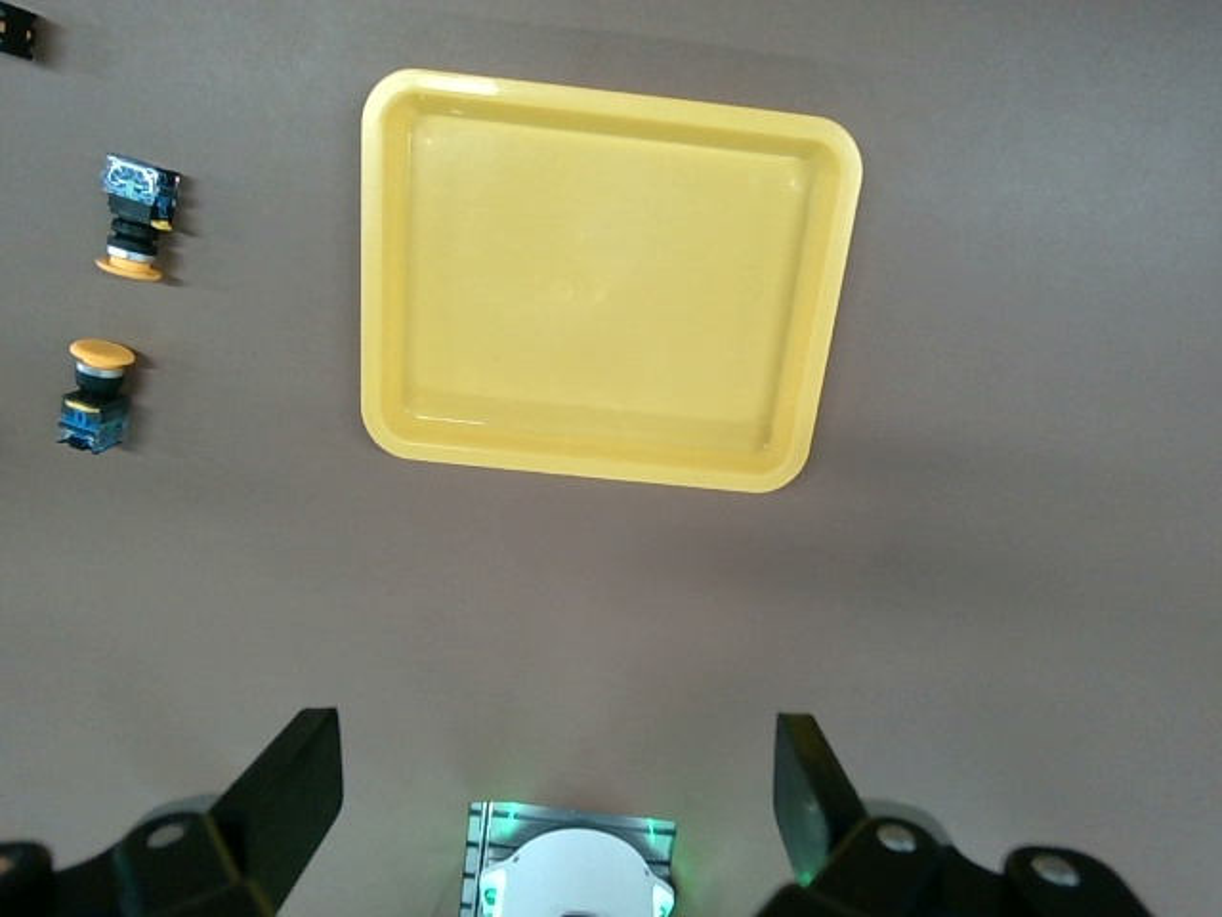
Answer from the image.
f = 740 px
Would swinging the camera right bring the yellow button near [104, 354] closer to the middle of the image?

No

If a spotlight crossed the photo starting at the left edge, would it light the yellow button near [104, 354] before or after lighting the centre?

Before

